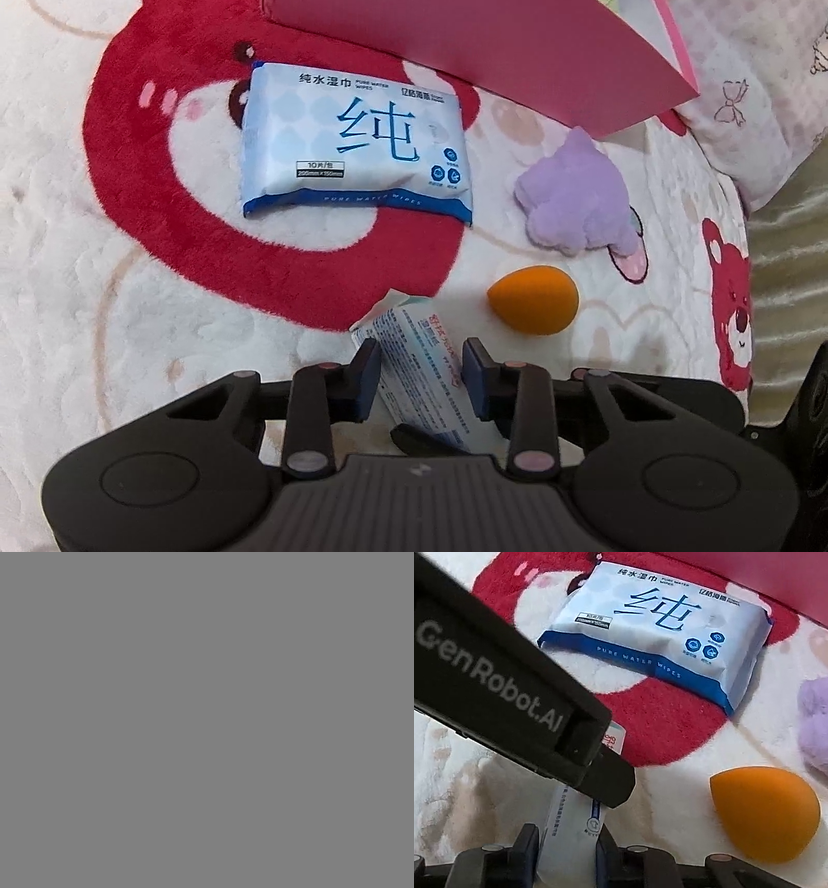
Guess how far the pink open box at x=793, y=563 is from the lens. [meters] About 0.205 m.
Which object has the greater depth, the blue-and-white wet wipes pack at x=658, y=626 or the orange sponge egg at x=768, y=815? The blue-and-white wet wipes pack.
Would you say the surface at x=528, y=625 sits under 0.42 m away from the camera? Yes.
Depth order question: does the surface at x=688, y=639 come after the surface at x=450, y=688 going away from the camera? Yes.
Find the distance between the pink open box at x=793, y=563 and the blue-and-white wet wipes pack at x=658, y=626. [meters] About 0.101 m.
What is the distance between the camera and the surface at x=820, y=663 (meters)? About 0.213 m.
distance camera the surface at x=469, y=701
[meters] About 0.065 m.
